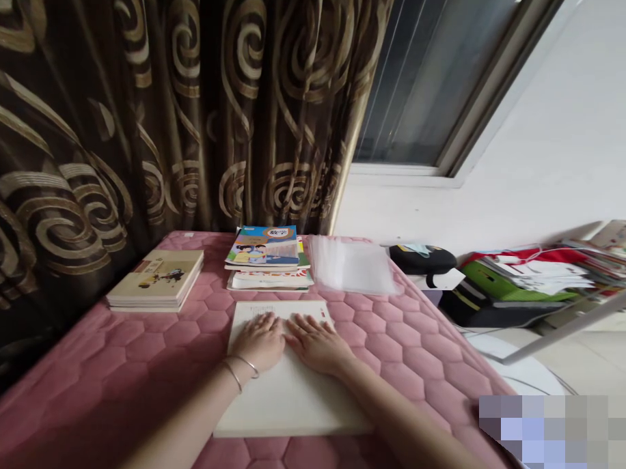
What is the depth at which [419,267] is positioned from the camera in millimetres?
1045

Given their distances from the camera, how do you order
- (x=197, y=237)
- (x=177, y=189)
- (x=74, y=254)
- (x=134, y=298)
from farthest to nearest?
(x=197, y=237) > (x=177, y=189) > (x=134, y=298) > (x=74, y=254)

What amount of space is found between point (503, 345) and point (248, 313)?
4.492 ft

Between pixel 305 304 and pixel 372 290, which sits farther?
pixel 372 290

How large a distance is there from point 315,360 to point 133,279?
1.481 ft

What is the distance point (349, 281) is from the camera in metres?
0.60

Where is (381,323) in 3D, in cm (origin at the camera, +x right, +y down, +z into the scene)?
(14.4, 25.9, 49.7)

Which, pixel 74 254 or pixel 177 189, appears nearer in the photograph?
pixel 74 254

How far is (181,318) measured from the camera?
41.9 cm

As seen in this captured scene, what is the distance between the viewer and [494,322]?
4.346 feet

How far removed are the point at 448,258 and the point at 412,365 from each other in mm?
823

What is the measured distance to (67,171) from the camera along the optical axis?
0.31 metres

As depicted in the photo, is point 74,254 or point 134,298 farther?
point 134,298

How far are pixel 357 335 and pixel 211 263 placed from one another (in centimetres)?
45.5

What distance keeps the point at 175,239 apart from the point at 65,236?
38.8 centimetres

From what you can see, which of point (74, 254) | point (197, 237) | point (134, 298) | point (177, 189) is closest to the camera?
point (74, 254)

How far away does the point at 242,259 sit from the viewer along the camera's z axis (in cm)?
53.7

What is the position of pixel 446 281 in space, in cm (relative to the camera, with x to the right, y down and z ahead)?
(62.8, 30.7, 116.7)

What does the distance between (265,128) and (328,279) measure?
23.65 inches

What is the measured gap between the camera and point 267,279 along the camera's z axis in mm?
545

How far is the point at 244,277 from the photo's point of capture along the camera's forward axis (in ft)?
1.77

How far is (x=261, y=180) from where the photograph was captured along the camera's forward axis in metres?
0.72

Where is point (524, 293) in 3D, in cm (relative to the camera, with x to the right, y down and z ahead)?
(98.5, 37.5, 121.5)
